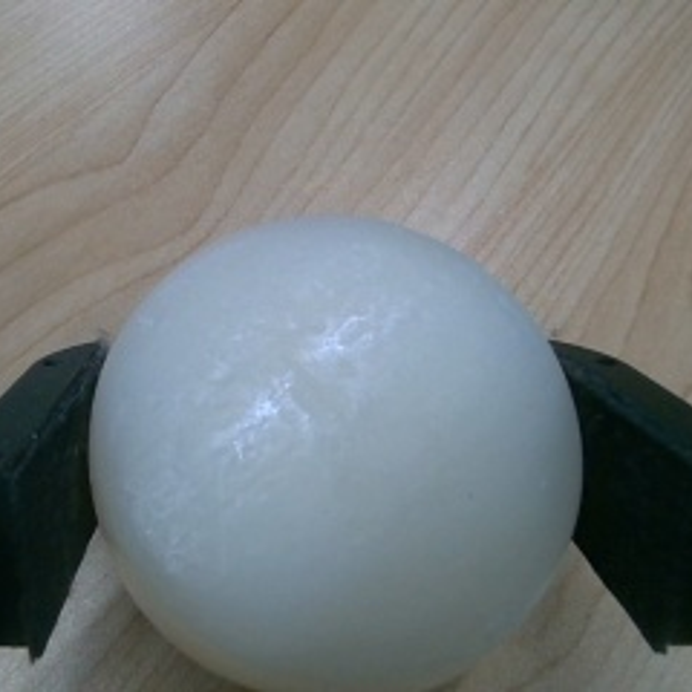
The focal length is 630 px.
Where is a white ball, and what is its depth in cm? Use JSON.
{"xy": [335, 431], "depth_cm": 6.8}
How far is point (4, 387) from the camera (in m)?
0.123
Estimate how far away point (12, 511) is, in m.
0.066
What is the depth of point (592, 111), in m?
0.145
